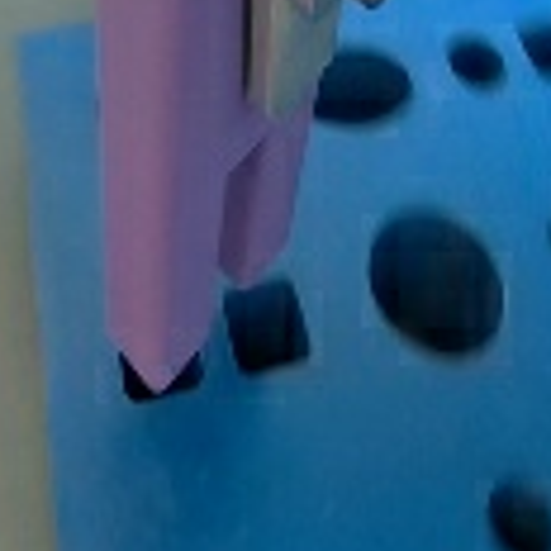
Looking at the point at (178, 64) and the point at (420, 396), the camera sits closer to the point at (178, 64).
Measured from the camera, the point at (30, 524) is 24 centimeters away.
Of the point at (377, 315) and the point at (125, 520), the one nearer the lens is the point at (125, 520).
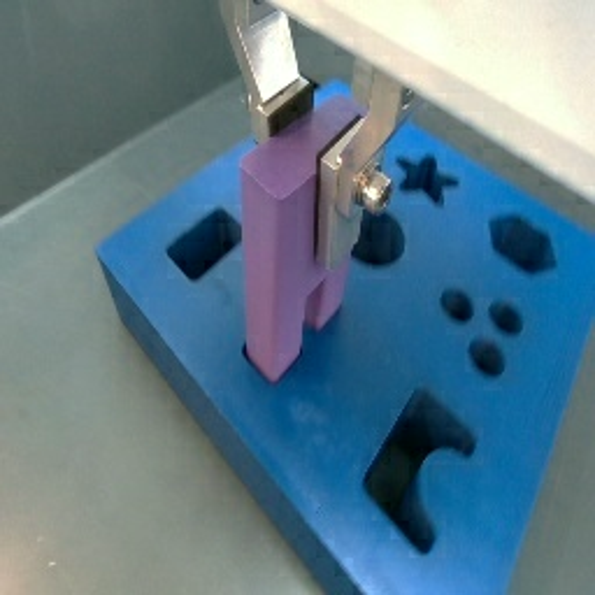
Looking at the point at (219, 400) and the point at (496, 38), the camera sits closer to the point at (496, 38).
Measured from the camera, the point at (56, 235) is 28 centimeters away.
